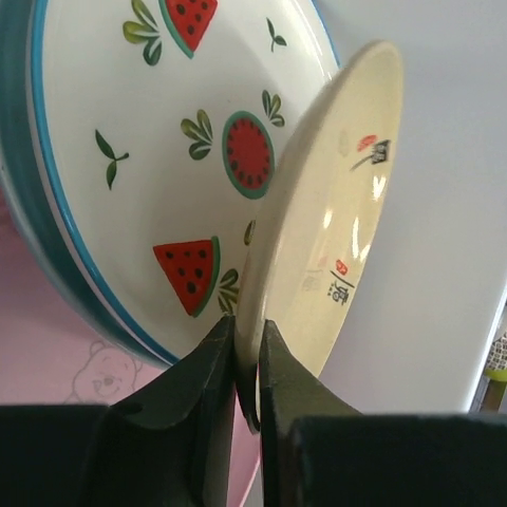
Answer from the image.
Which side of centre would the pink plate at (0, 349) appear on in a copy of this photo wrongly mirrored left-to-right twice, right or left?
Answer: left
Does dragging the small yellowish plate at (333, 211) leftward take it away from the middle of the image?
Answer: no
